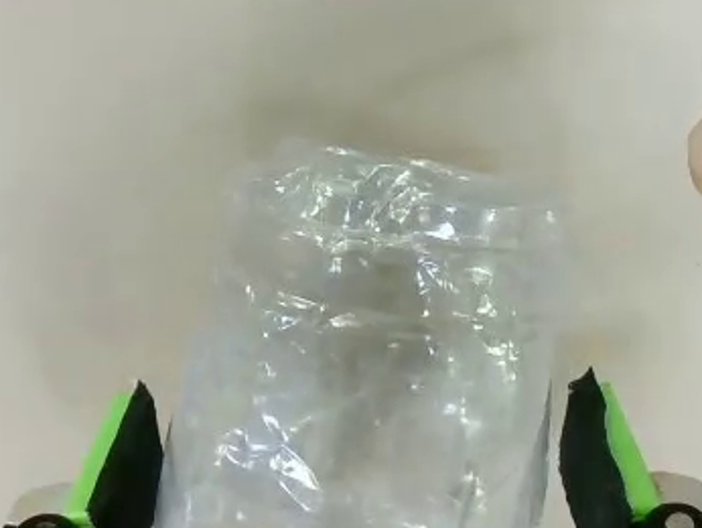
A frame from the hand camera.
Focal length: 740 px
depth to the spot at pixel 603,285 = 155 millimeters.
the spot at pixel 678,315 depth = 156 millimeters.
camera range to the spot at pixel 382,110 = 145 millimeters.
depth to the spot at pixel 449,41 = 140 millimeters.
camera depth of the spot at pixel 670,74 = 138 millimeters.
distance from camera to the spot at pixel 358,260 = 147 millimeters.
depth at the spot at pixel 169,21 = 142 millimeters.
